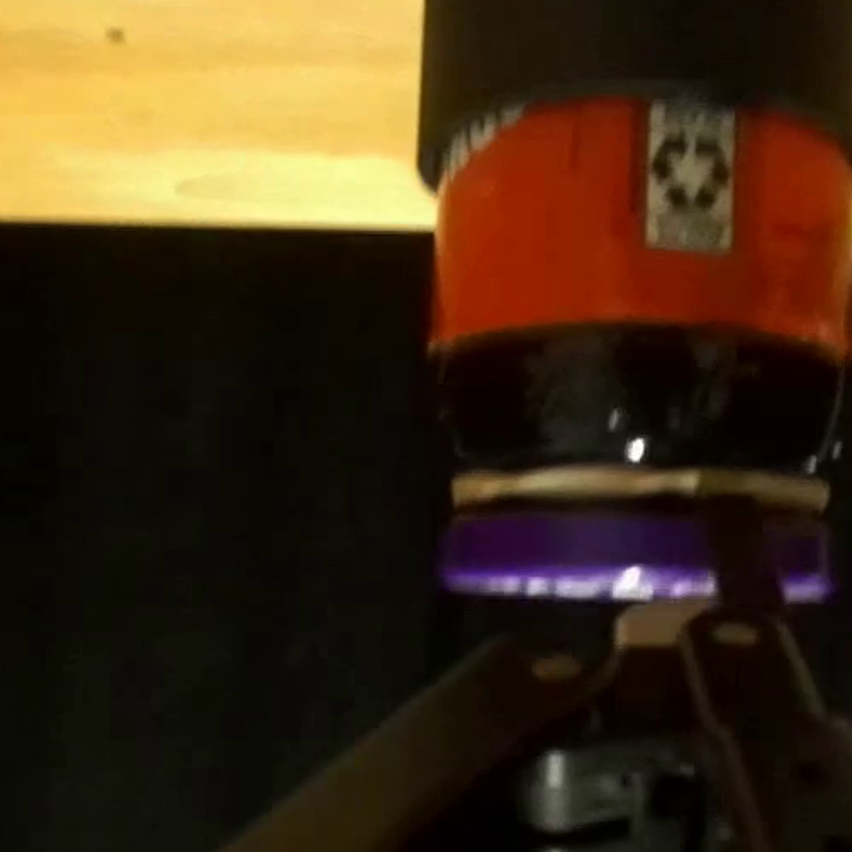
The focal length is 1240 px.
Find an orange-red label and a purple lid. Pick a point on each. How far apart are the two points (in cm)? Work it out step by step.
Orange-red label: at (640, 211), depth ≈ 17.8 cm
Purple lid: at (579, 550), depth ≈ 17.5 cm
Difference across the image ≈ 4.9 cm
Depth difference = 17.8 - 17.5 = 0.3 cm
Distance = sqrt(difference across the image^2 + depth difference^2) = sqrt(4.9^2 + 0.3^2) = 4.9 cm
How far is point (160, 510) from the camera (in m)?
0.668
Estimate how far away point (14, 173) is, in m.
0.427
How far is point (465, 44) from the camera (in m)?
0.196
